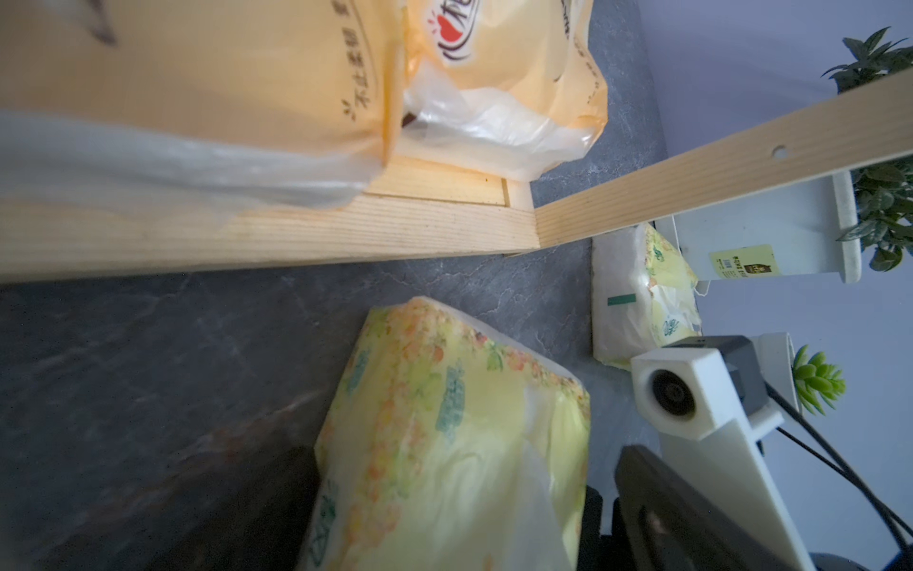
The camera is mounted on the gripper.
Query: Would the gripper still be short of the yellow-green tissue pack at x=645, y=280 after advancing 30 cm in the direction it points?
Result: No
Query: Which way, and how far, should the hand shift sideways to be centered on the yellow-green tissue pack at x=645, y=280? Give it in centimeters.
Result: 12.4 cm to the right
